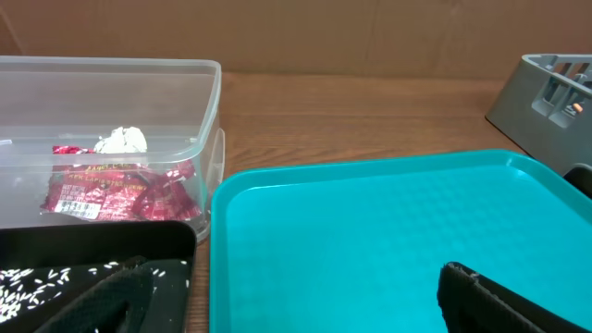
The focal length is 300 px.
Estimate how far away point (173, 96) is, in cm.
36.3
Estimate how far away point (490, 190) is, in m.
0.36
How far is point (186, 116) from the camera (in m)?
0.38
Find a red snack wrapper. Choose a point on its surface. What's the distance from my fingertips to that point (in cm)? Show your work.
Where the fingertips would meet: pixel (294, 273), depth: about 9.5 cm
Red snack wrapper: pixel (109, 192), depth: about 22.8 cm
Forward = object depth - fingertip depth = 22.8 - 9.5 = 13.3 cm
Right of the fingertips: about -14.2 cm
Down from the fingertips: about -1.4 cm
Total distance = sqrt(forward^2 + right^2 + down^2) = sqrt(13.3^2 + (-14.2)^2 + (-1.4)^2) = 19.5 cm
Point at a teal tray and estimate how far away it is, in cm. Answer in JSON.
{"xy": [338, 235], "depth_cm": 29.2}
